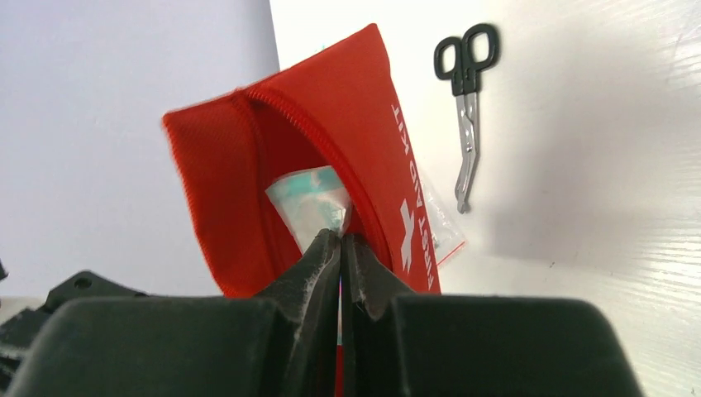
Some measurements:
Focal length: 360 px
For this photo, is pixel (538, 182) or pixel (102, 208) closer to the camera? Tell me briefly.

Closer: pixel (538, 182)

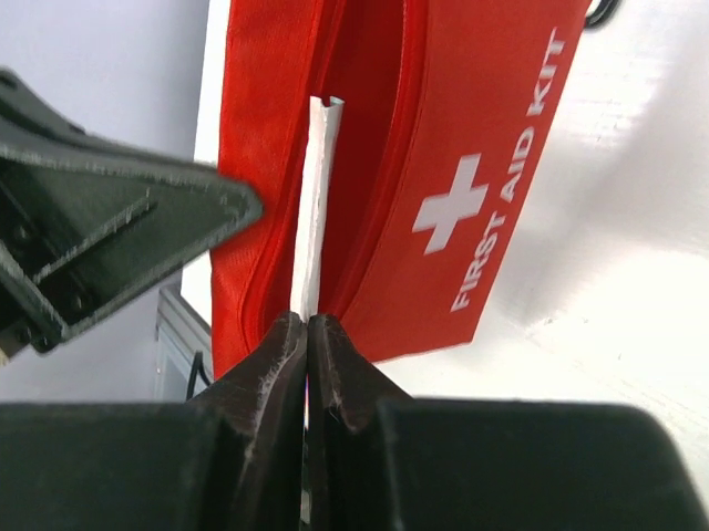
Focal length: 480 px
For this photo, is pixel (425, 117) or pixel (648, 344) closer to the camera? Tell me briefly.

Closer: pixel (425, 117)

